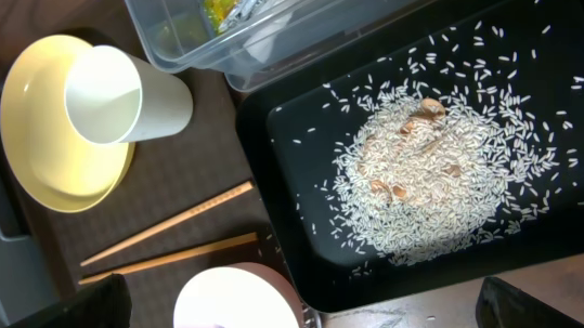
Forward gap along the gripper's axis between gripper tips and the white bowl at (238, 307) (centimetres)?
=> 18.4 cm
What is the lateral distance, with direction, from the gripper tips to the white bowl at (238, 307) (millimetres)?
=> left 59 mm
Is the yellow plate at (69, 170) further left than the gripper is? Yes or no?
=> yes
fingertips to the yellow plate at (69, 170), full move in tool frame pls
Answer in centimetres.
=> left 25.9 cm; down 8.3 cm; forward 28.5 cm
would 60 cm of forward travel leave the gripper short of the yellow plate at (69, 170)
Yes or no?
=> no
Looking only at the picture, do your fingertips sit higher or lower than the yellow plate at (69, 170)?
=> lower
